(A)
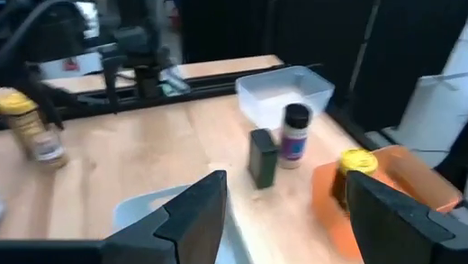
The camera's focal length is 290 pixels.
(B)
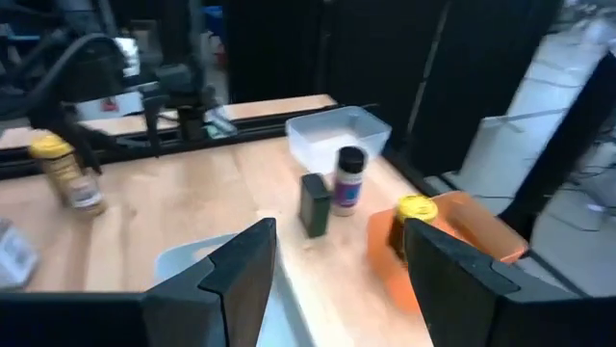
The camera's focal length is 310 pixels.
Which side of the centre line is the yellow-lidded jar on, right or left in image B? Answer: Left.
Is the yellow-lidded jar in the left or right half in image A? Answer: Left.
